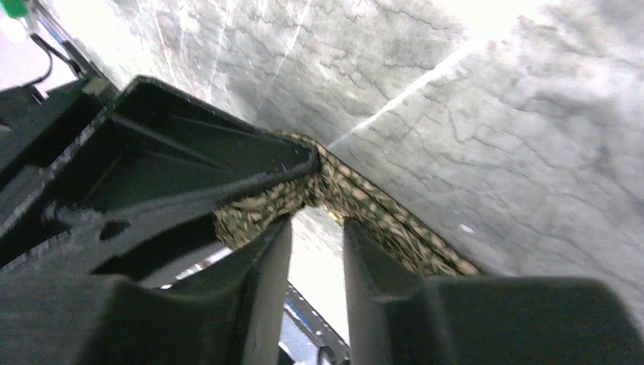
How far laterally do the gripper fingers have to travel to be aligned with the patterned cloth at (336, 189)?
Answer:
Right: 1.0 cm.
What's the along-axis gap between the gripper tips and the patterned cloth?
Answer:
0.9 cm.
